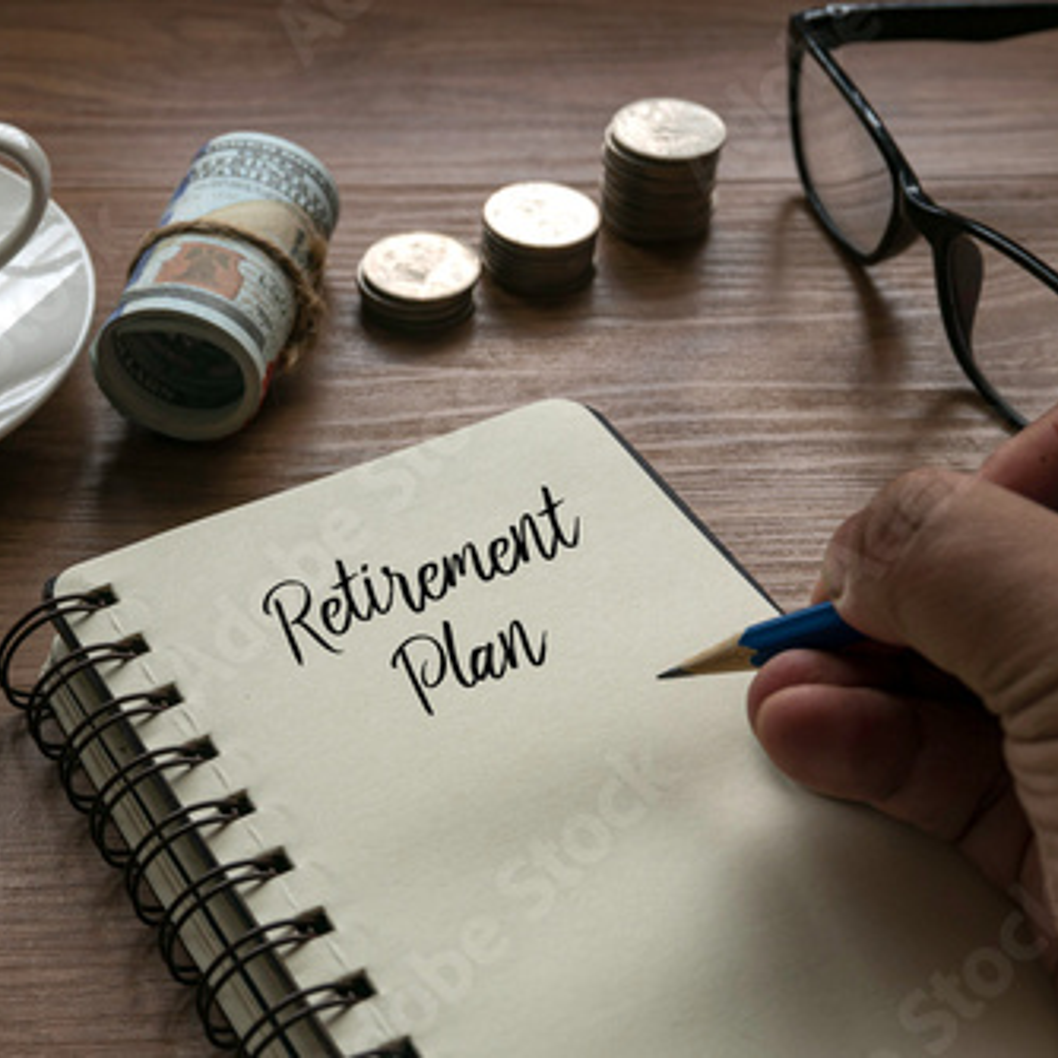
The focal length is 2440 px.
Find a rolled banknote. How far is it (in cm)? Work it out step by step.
Pixel: (220, 289)
Endpoints: (153, 429), (293, 144)
Apparent span = √((293 - 153)² + (429 - 144)²) = 318 px
True span ≈ 6.0 cm
Depth = focal length × true span / apparent span = 2440 × 6.0 / 318 = 46.0 cm
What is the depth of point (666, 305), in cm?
49.8
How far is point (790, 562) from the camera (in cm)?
44.0
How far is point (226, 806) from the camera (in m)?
0.385
